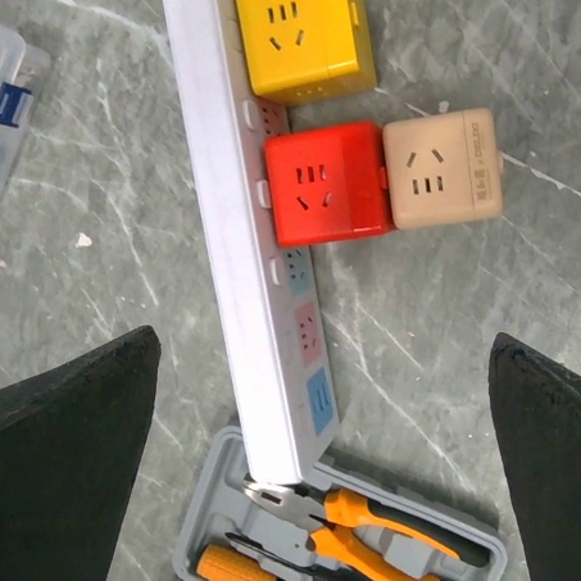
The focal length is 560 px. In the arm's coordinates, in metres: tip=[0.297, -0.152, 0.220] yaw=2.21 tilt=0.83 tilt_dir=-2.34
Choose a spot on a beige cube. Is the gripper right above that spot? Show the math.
Beige cube: pixel (444, 158)
Where the gripper would land: (392, 281)
Gap right in the image: about 0.031 m
Gap up in the image: about 0.070 m
Image right, in the arm's axes = (cos(yaw), sin(yaw)) = (cos(2.21), sin(2.21)) = (-0.597, 0.803)
Image up, in the arm's axes = (-sin(yaw), cos(yaw)) = (-0.803, -0.597)
Move = gap right * image right + gap up * image up = 0.031 * (-0.597, 0.803) + 0.070 * (-0.803, -0.597) = (-0.075, -0.017) m
New position = tip + move = (0.297, -0.152) + (-0.075, -0.017) = (0.222, -0.169) m
Distance to move = sqrt((-0.075)^2 + (-0.017)^2) = 0.077 m
Lined up (within 0.02 m)? 0.077 >= 0.02, so no
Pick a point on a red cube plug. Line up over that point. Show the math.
Red cube plug: pixel (326, 163)
Where the gripper would land: (392, 281)
Gap right in the image: about -0.030 m
Gap up in the image: about 0.066 m
Image right, in the arm's axes = (cos(yaw), sin(yaw)) = (cos(2.21), sin(2.21)) = (-0.597, 0.803)
Image up, in the arm's axes = (-sin(yaw), cos(yaw)) = (-0.803, -0.597)
Move = gap right * image right + gap up * image up = -0.030 * (-0.597, 0.803) + 0.066 * (-0.803, -0.597) = (-0.035, -0.063) m
New position = tip + move = (0.297, -0.152) + (-0.035, -0.063) = (0.262, -0.215) m
Distance to move = sqrt((-0.035)^2 + (-0.063)^2) = 0.072 m
Lined up to begin with (within 0.02 m)? 0.072 >= 0.02, so no
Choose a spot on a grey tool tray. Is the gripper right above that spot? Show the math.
Grey tool tray: pixel (221, 513)
Where the gripper would land: (392, 281)
Gap right in the image: about -0.116 m
Gap up in the image: about -0.164 m
Image right, in the arm's axes = (cos(yaw), sin(yaw)) = (cos(2.21), sin(2.21)) = (-0.597, 0.803)
Image up, in the arm's axes = (-sin(yaw), cos(yaw)) = (-0.803, -0.597)
Move = gap right * image right + gap up * image up = -0.116 * (-0.597, 0.803) + (-0.164) * (-0.803, -0.597) = (0.201, 0.005) m
New position = tip + move = (0.297, -0.152) + (0.201, 0.005) = (0.498, -0.147) m
Distance to move = sqrt(0.201^2 + 0.005^2) = 0.201 m
Lined up (within 0.02 m)? 0.201 >= 0.02, so no
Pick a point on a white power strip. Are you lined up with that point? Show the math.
White power strip: pixel (262, 276)
Where the gripper would land: (392, 281)
Gap right in the image: about -0.060 m
Gap up in the image: about 0.008 m
Image right, in the arm's axes = (cos(yaw), sin(yaw)) = (cos(2.21), sin(2.21)) = (-0.597, 0.803)
Image up, in the arm's axes = (-sin(yaw), cos(yaw)) = (-0.803, -0.597)
Move = gap right * image right + gap up * image up = -0.060 * (-0.597, 0.803) + 0.008 * (-0.803, -0.597) = (0.029, -0.053) m
New position = tip + move = (0.297, -0.152) + (0.029, -0.053) = (0.326, -0.205) m
Distance to move = sqrt(0.029^2 + (-0.053)^2) = 0.060 m
Lined up (within 0.02 m)? 0.060 >= 0.02, so no
